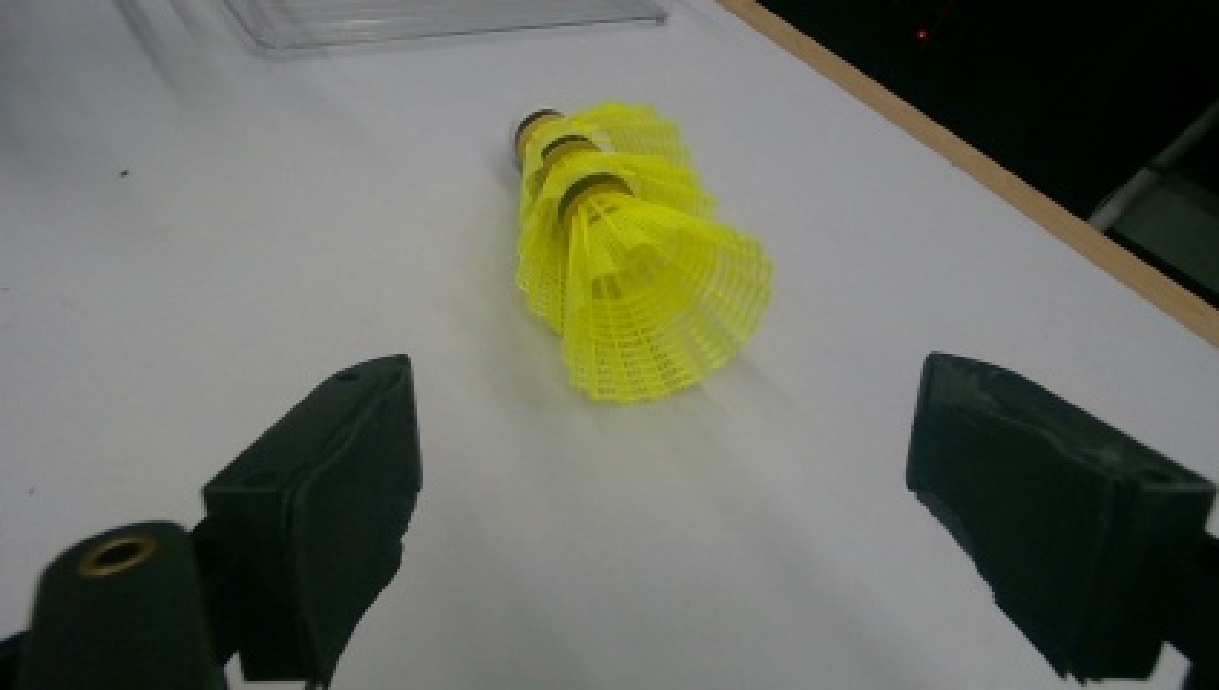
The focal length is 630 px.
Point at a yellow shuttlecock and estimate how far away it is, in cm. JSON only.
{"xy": [642, 277], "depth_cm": 21.2}
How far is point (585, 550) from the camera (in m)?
0.163
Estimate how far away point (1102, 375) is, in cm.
26.7
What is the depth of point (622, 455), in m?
0.183
